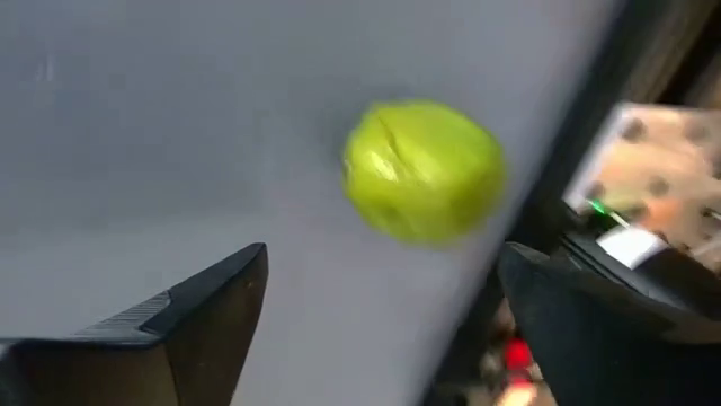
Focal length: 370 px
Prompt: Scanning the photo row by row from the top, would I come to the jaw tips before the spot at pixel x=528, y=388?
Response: Yes

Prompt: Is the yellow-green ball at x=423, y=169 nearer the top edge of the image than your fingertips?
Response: Yes

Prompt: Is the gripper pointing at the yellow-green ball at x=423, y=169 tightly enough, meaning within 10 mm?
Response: No

